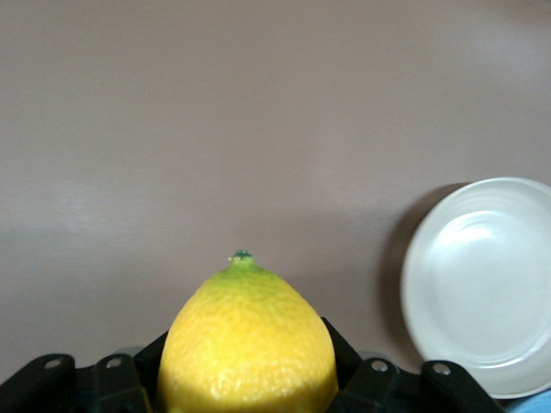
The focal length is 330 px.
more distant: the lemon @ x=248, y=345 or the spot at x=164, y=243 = spot at x=164, y=243
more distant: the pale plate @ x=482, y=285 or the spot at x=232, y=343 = pale plate @ x=482, y=285
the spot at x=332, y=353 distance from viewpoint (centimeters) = 11.6
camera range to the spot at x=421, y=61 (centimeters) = 31.8
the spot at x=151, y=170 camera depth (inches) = 11.2
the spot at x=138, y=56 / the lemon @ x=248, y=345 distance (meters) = 0.276
